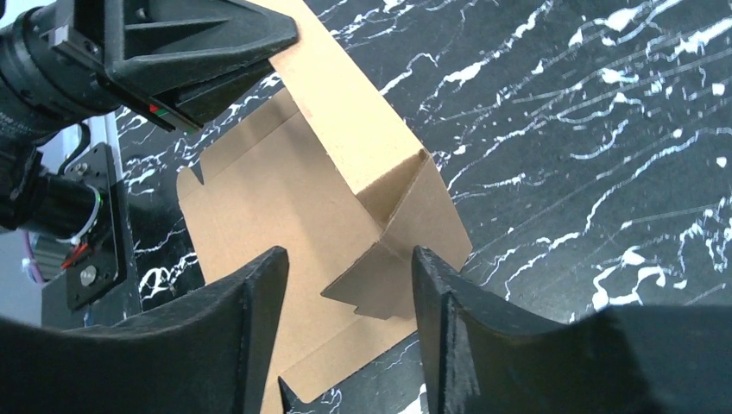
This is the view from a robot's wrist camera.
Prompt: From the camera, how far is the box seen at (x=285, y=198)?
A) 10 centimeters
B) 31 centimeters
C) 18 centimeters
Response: B) 31 centimeters

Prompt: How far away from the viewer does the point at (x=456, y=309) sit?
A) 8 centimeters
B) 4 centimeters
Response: A) 8 centimeters

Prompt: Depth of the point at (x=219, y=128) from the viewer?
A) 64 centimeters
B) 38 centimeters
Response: B) 38 centimeters

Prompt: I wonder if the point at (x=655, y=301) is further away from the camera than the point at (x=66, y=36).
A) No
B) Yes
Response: B) Yes

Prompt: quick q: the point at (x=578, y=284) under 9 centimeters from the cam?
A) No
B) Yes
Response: A) No

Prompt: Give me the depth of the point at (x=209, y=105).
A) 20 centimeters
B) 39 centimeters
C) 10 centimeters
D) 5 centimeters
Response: A) 20 centimeters

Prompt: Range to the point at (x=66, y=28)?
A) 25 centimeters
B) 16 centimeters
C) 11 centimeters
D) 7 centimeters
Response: B) 16 centimeters

